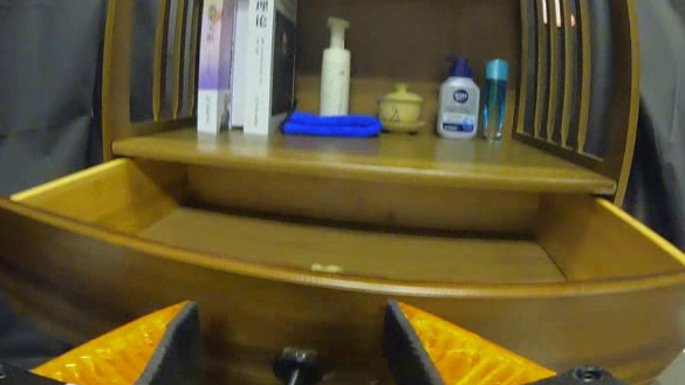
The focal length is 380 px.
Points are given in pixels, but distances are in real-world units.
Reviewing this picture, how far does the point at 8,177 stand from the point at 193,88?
22.10 inches

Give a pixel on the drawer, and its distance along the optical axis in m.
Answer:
[353,282], 0.151 m

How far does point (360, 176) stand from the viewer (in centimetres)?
32.9

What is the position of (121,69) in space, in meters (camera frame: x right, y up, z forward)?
(-0.240, 0.151, 0.348)

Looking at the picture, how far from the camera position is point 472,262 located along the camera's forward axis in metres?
0.388

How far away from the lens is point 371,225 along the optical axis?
47.6cm

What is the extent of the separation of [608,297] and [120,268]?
0.235 meters

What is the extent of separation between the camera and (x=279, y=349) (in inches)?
6.57

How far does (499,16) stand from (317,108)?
1.254ft

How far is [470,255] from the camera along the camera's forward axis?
406 millimetres

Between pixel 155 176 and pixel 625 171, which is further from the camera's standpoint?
pixel 155 176

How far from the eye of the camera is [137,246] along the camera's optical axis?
16.2cm

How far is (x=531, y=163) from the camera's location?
1.272 feet

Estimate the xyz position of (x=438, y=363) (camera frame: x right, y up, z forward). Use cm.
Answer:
(3.1, -6.2, 10.7)

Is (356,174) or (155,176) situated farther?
(155,176)

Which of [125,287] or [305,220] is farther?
[305,220]

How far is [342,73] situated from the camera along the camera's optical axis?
54.1cm

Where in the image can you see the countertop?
(365, 156)

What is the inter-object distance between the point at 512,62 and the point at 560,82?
0.173 m
